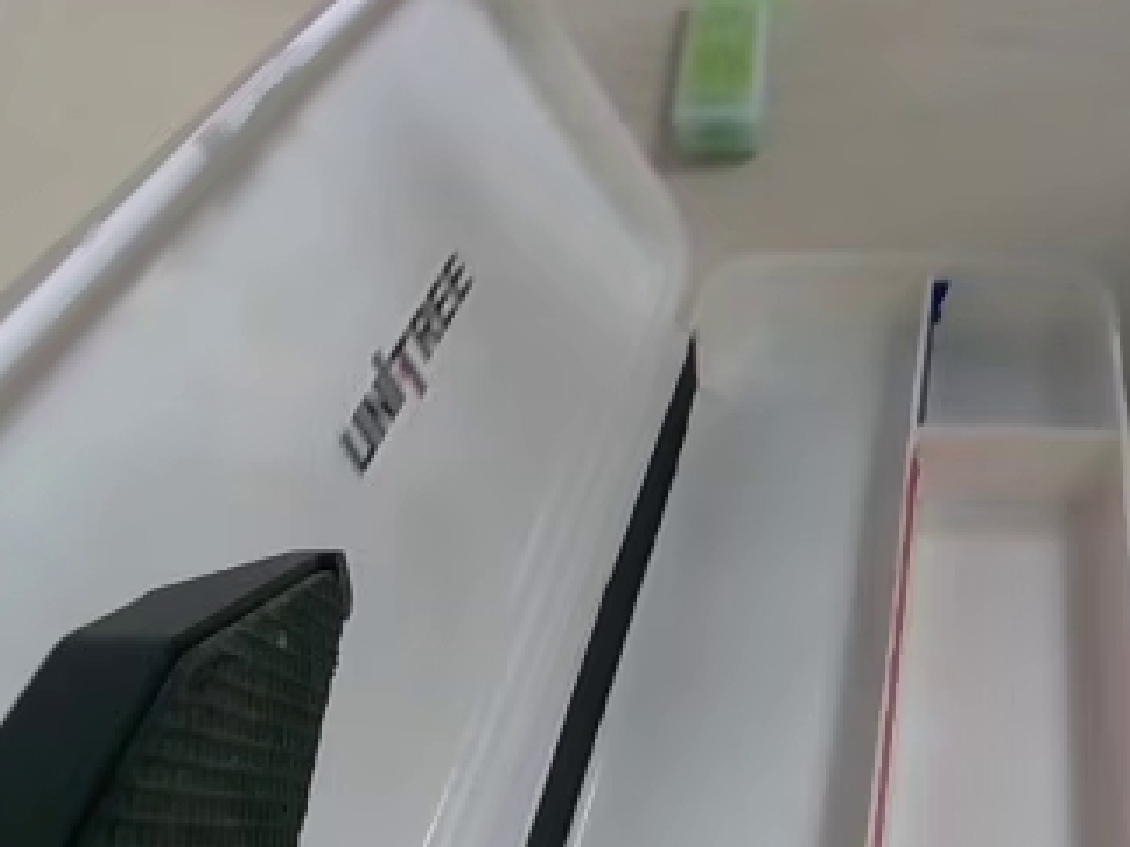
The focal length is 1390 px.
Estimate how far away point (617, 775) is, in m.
0.20
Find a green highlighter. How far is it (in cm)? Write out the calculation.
Location: (725, 22)
Opposite edges: (678, 49), (762, 52)
Size in the image = √((762 - 678)² + (52 - 49)²) = 84 px
Actual size ≈ 2.4 cm
Depth = focal length · actual size / size in the image = 1390 · 2.4 / 84 = 39.7 cm
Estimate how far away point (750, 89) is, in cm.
37.9
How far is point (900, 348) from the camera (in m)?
0.28
